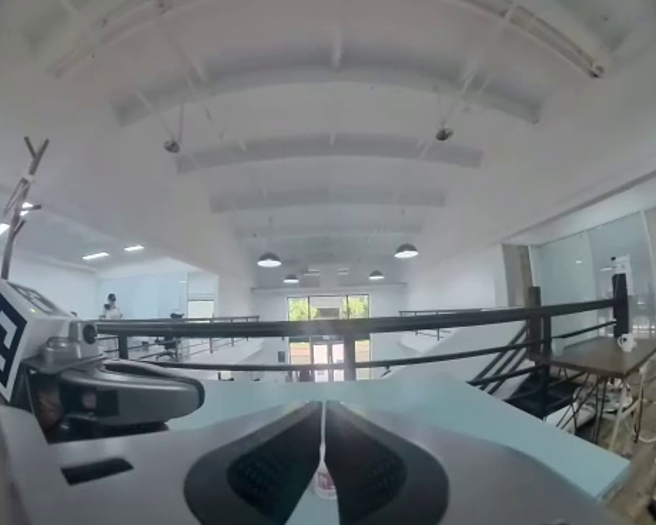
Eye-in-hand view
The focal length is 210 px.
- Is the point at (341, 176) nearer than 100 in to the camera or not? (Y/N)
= N.
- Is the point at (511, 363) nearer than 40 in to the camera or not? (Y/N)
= N.
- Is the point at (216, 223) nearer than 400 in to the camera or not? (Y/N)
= Y.
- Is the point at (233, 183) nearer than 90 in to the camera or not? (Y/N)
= N.
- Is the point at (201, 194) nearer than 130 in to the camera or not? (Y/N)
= N.
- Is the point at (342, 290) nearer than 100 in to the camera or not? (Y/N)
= N.
